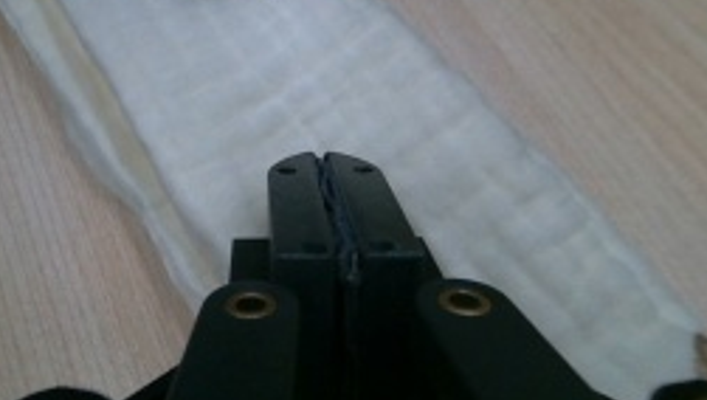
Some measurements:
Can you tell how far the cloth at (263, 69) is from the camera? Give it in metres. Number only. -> 0.134
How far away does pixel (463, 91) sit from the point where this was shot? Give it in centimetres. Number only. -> 14.1
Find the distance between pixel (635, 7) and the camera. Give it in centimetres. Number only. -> 15.3
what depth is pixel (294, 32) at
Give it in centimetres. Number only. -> 14.6
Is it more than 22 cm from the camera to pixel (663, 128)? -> No
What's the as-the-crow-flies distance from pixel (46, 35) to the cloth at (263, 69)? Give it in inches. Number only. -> 2.3
